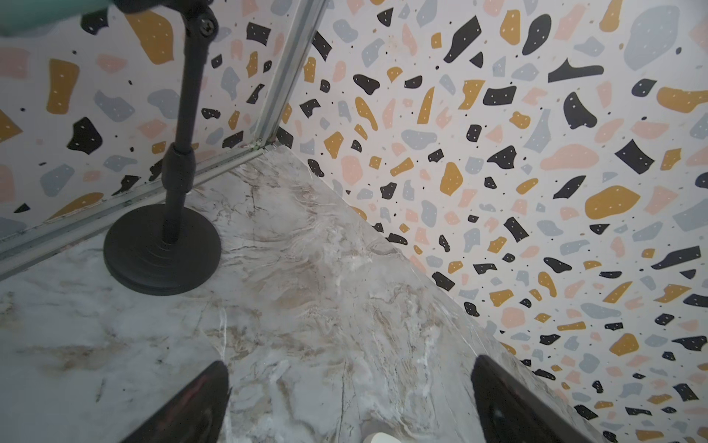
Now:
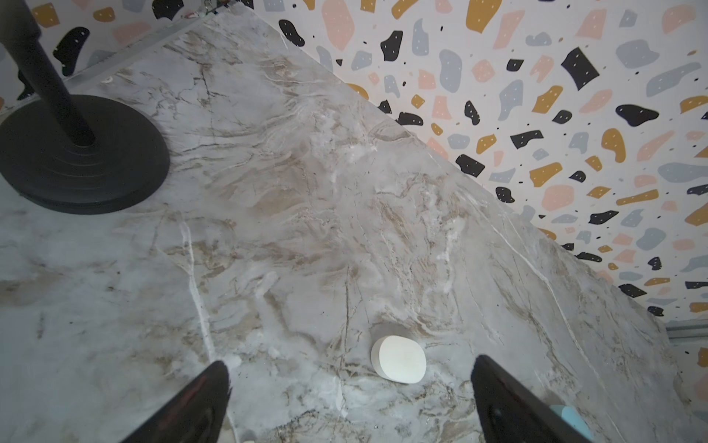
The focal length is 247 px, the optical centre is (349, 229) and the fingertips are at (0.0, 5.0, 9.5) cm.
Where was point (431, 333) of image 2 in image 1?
[412, 436]
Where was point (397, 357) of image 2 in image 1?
out of view
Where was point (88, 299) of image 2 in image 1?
[141, 369]
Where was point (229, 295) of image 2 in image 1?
[249, 378]
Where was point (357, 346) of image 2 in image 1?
[349, 441]
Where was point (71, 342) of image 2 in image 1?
[120, 408]
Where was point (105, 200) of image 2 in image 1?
[171, 286]
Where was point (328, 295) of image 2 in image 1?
[328, 387]
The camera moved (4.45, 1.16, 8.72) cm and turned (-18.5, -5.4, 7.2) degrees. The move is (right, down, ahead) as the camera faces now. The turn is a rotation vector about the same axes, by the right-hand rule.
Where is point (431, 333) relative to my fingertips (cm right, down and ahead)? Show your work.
Same point in image 1: (412, 436)
Lens distortion: small, but non-square pixels can throw off triangulation
Estimated depth ≈ 31.1 cm
Right of the camera ≈ 10.2 cm
Down from the camera ≈ 12.2 cm
Offset = (right, down, depth) - fingertips = (10.2, 12.2, 31.1) - (0.0, 5.0, 9.5) = (10.2, 7.2, 21.6) cm
Between the fingers? no
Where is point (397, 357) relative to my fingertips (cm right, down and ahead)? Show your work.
Same point in image 1: out of view, so can't triangulate
Estimated depth ≈ 26.0 cm
Right of the camera ≈ 5.1 cm
Down from the camera ≈ 12.6 cm
Offset = (right, down, depth) - fingertips = (5.1, 12.6, 26.0) - (0.0, 5.0, 9.5) = (5.1, 7.6, 16.5) cm
Between the fingers? no
